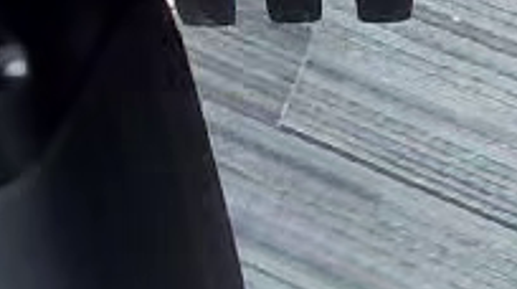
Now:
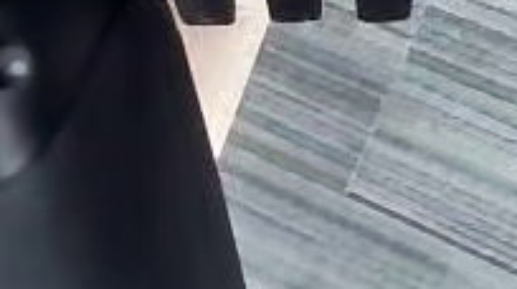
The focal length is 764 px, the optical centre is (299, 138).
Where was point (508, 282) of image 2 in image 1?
[440, 210]
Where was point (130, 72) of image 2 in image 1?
on the gripper
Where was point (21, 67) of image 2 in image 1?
on the gripper
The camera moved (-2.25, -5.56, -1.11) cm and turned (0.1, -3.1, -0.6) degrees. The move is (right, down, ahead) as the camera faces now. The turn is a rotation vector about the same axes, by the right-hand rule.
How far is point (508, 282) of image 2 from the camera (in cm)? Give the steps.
In image 1: (440, 210)
Lens distortion: small
With the camera's turn undone = (440, 210) rotated by (-0.1, 3.1, 0.6) degrees = (482, 214)
Shift in y = 214 - 282 = -68 px
Pixels from centre = 214 - 138 = 76 px
Depth = (focal length × move down - pixels from centre × move ahead) / shift = (764 × (-5.56) - 76 × (-1.11)) / (-68) = (-4247.84 - (-84.36)) / (-68) = -4163.48 / (-68) = 61.2 cm
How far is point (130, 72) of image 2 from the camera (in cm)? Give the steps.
In image 1: it moves with the camera, so can't triangulate
Depth by eye ≈ 6.0 cm
